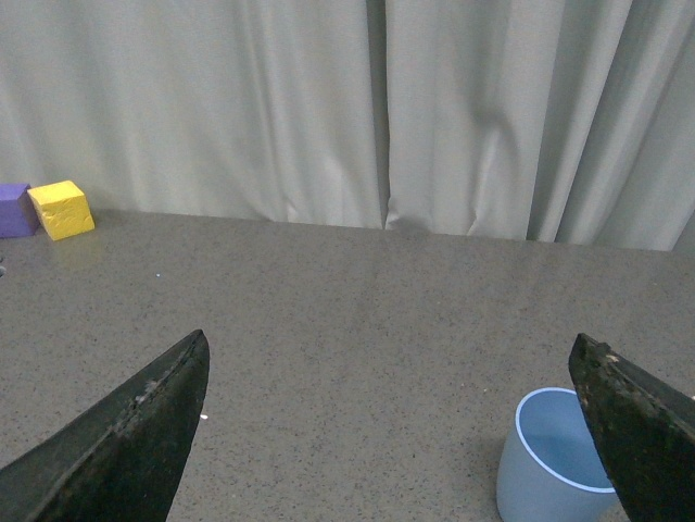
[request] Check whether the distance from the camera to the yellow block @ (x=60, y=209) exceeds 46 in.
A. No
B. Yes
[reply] A
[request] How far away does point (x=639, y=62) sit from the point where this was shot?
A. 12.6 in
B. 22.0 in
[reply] B
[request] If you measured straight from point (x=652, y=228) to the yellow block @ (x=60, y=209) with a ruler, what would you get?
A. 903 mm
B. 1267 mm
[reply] A
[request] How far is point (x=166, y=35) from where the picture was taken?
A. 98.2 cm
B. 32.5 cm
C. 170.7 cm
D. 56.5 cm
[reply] D
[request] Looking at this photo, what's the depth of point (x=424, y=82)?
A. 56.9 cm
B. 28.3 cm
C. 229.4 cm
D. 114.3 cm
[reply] A
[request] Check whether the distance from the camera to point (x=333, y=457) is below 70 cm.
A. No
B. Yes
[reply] B
